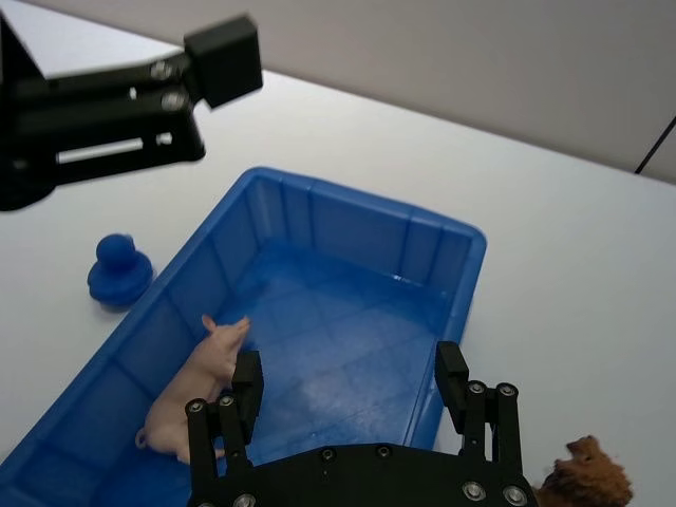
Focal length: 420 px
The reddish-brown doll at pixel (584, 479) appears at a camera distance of 19 centimetres.
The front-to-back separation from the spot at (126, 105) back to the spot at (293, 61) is 44 centimetres.
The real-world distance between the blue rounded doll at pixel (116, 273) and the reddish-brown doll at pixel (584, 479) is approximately 32 centimetres.
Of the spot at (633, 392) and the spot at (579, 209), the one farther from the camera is the spot at (579, 209).
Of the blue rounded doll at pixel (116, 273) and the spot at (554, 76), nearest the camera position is the blue rounded doll at pixel (116, 273).
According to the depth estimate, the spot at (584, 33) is 36 centimetres from the camera.
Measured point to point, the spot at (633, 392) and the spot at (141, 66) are 34 centimetres apart.
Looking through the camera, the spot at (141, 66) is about 10 centimetres away.
